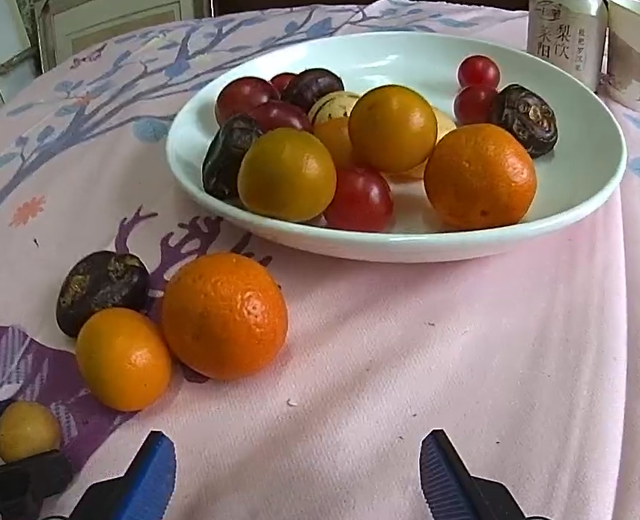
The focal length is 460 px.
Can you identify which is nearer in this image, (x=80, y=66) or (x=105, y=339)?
(x=105, y=339)

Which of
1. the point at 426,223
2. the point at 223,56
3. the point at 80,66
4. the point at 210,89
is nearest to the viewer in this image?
the point at 426,223

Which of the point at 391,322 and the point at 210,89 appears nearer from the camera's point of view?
the point at 391,322

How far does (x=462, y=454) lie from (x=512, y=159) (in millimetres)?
110

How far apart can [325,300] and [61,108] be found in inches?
16.19

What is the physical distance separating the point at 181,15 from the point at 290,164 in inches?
45.43

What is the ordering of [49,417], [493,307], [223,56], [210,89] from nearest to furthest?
1. [49,417]
2. [493,307]
3. [210,89]
4. [223,56]

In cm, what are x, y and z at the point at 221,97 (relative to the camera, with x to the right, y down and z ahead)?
(-5.8, -10.0, 26.3)

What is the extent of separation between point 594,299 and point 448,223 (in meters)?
0.072

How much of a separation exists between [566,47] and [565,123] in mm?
94

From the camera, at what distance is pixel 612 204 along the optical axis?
21.2 cm

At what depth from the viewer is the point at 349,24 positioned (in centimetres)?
44.2

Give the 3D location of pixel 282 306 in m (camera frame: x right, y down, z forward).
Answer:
(-0.013, 0.016, 0.156)

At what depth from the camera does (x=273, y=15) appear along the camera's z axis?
512mm

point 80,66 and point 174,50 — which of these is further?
point 80,66

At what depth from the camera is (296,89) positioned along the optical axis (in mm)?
248

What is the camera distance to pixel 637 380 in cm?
14.0

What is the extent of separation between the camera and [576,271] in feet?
0.601

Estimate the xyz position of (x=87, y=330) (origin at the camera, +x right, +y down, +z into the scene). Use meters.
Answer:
(-0.084, 0.024, 0.151)

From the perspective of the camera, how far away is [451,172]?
0.565ft

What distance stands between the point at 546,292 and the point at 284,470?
0.416 feet

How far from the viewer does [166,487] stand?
4.09 inches

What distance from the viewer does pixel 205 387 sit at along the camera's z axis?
164 mm
